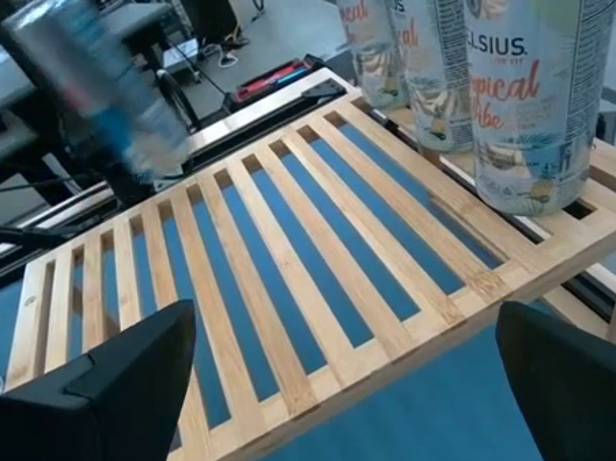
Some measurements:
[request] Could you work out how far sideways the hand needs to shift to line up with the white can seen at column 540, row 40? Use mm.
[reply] 77mm right.
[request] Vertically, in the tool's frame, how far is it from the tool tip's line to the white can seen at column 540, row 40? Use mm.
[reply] 71mm up.
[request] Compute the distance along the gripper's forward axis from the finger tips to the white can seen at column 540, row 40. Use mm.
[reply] Approximately 88mm.
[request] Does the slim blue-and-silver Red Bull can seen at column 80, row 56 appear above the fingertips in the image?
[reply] Yes.
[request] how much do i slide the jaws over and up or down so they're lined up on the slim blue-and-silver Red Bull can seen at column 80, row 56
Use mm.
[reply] 162mm left, 73mm up.
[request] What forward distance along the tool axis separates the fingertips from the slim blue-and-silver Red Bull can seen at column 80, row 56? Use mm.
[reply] Approximately 214mm.
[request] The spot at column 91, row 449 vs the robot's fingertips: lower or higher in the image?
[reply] Lower.
